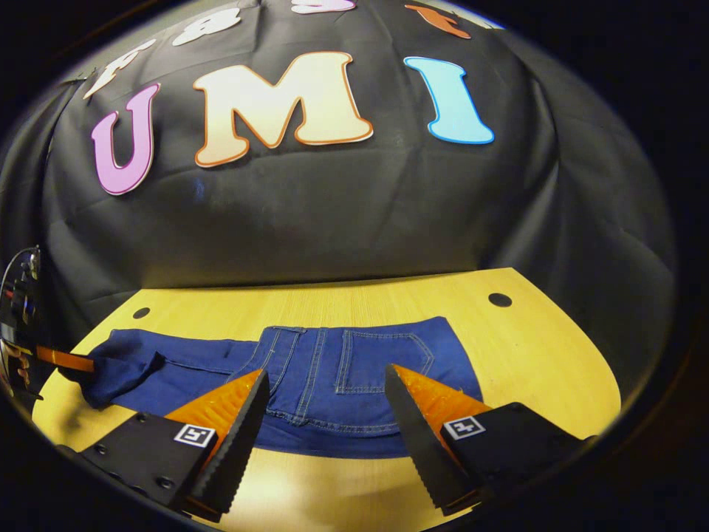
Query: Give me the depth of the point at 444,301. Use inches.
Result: Approximately 18.1 inches.
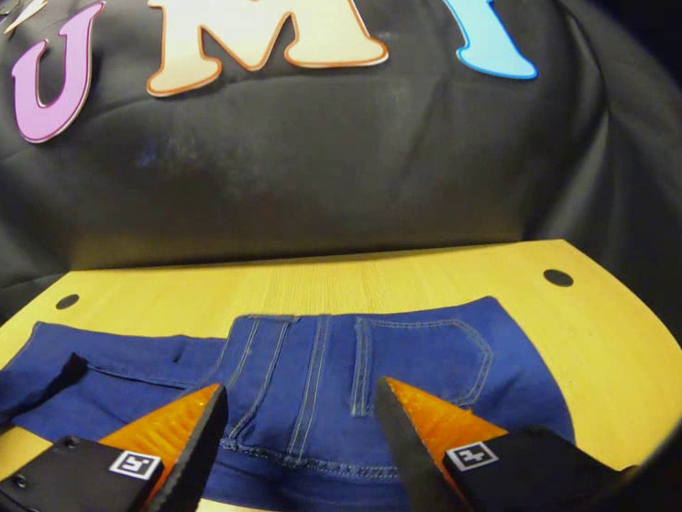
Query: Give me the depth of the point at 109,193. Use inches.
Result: Approximately 15.0 inches.
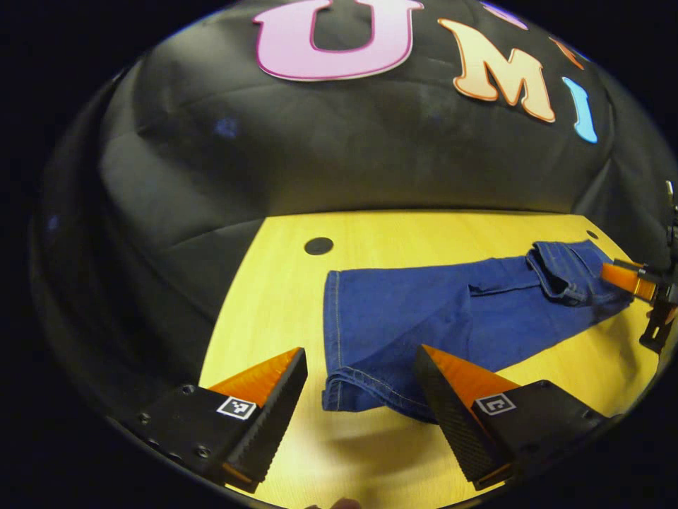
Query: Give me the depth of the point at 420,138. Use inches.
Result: Approximately 14.3 inches.
